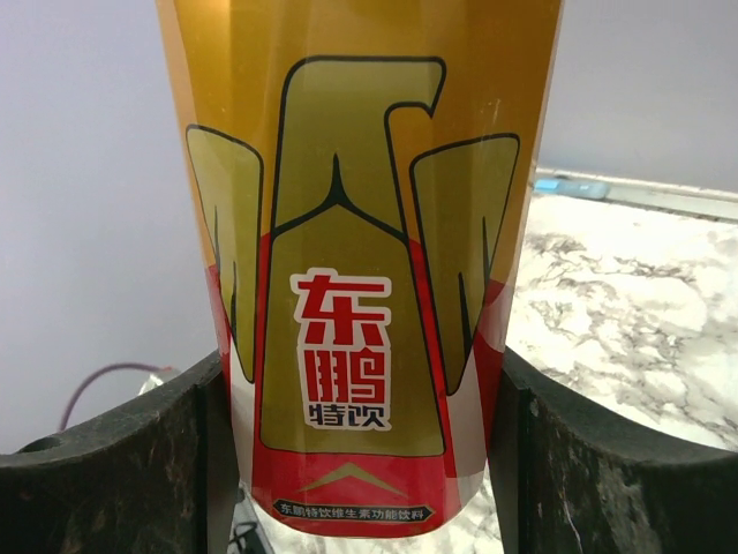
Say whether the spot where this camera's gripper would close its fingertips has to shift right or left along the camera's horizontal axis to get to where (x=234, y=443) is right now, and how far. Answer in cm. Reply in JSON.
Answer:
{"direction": "left", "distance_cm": 3.0}

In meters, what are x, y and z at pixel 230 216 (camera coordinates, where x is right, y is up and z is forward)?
(-0.022, 0.010, 0.079)

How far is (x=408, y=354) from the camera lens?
90 millimetres

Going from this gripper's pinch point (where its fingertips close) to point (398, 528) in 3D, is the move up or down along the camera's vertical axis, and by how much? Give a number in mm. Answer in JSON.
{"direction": "down", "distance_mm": 40}

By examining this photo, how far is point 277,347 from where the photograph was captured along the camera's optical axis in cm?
9.1

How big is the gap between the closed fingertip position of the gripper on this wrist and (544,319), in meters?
0.545

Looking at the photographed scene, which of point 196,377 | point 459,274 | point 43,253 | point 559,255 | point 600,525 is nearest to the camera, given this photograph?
point 600,525

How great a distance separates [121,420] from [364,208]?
0.181 feet

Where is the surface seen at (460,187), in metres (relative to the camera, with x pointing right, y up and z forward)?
(0.014, 0.014, 0.075)

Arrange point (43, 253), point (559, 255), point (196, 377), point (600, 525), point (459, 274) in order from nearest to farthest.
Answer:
point (600, 525), point (459, 274), point (196, 377), point (559, 255), point (43, 253)

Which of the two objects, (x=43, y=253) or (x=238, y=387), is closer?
(x=238, y=387)

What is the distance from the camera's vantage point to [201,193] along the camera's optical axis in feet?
0.267

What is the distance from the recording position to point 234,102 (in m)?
0.070

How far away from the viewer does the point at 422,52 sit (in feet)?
0.214

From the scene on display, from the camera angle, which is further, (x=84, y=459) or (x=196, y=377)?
(x=196, y=377)

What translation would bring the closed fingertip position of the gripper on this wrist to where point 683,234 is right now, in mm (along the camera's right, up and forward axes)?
(363, 68, 410)

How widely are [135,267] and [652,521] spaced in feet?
2.942

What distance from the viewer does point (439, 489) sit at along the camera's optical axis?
11.0 cm

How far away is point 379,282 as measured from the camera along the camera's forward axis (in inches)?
3.22

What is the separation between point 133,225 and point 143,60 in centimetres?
25.6

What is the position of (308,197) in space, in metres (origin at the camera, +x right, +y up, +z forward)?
(-0.009, 0.012, 0.075)

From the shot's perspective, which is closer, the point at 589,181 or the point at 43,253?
the point at 589,181

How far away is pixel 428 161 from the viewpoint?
7.2 centimetres

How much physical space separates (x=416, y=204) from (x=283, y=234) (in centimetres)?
2.1

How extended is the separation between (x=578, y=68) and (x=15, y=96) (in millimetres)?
742

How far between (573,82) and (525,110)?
54.2cm

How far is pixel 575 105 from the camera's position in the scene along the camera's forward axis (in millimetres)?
575
